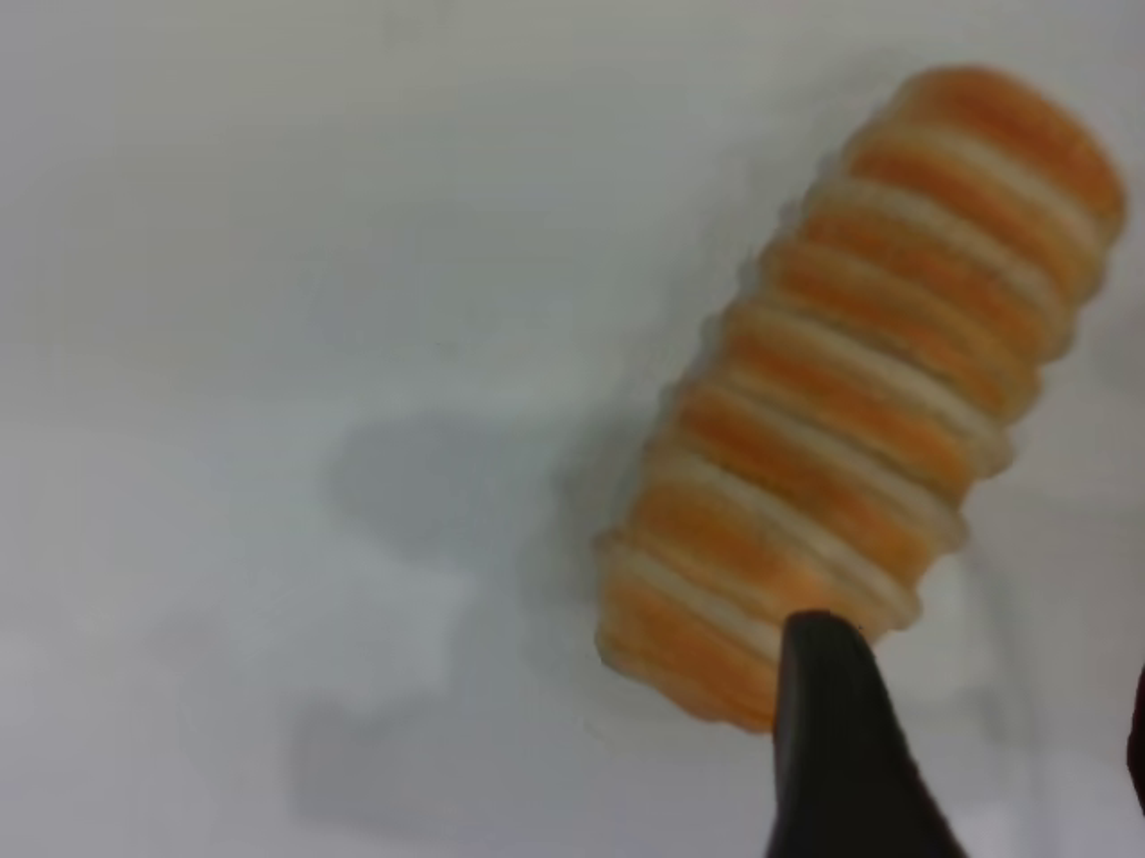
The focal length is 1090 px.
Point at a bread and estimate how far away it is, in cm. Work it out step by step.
Position in the image: (813, 465)
Endpoints: (678, 704), (1040, 95)
Size in pixels = √((1040 − 678)² + (704 − 95)²) = 708 px
True size ≈ 14.3 cm
Depth = focal length × true size / size in pixels = 1090 × 14.3 / 708 = 22.0 cm
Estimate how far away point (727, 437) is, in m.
0.214
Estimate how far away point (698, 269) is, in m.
0.253
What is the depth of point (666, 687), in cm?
21.7
